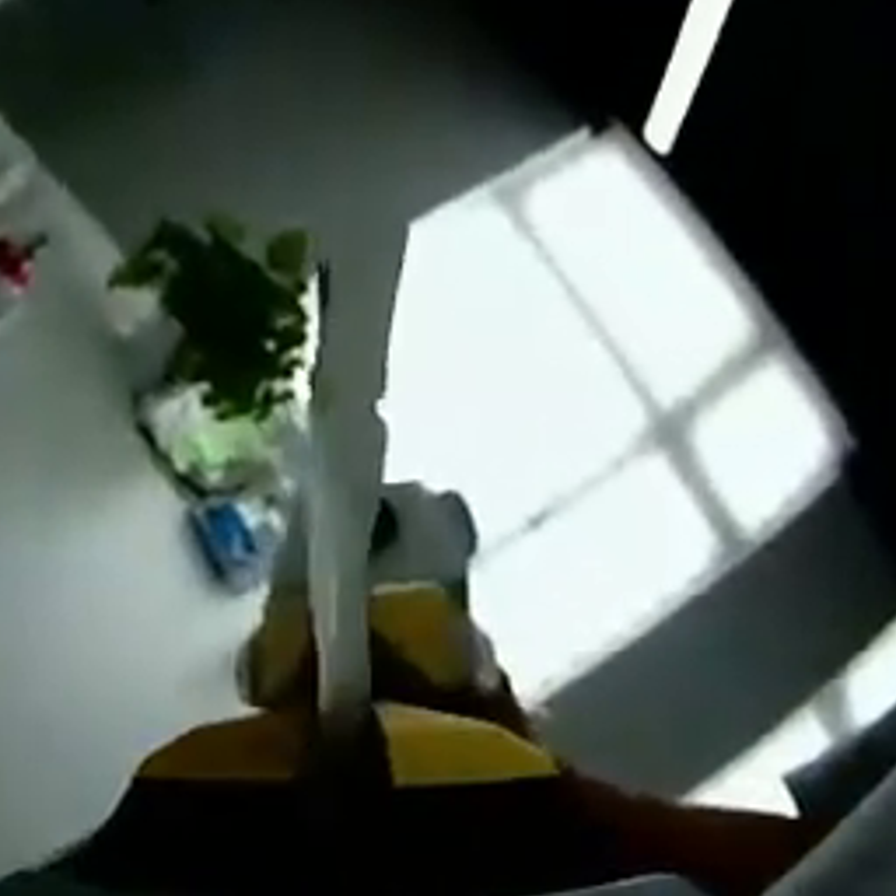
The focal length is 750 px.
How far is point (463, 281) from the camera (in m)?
2.81
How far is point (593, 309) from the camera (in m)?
2.76
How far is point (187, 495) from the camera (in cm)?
115.7
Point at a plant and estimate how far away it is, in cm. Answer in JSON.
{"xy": [229, 292], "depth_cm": 125.1}
